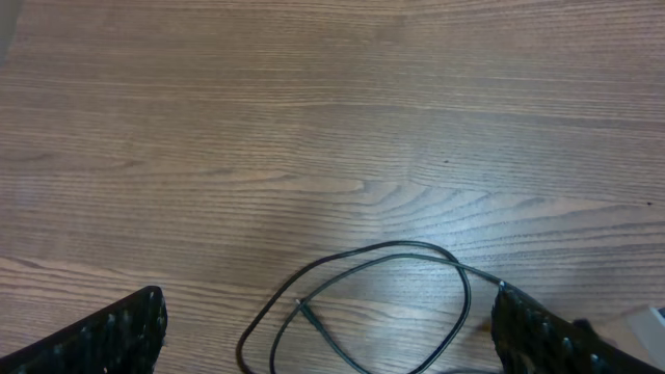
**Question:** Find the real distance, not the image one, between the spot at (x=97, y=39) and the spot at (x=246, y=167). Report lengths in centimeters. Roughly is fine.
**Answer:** 27 centimeters

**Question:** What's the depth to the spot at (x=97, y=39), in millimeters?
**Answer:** 429 millimeters

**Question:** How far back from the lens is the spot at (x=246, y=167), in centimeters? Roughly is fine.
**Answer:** 38 centimeters

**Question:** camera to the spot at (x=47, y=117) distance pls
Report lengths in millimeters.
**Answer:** 408 millimeters

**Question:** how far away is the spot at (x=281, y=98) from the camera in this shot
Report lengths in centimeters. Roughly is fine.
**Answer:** 39 centimeters

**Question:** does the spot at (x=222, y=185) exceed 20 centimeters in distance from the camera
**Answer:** Yes

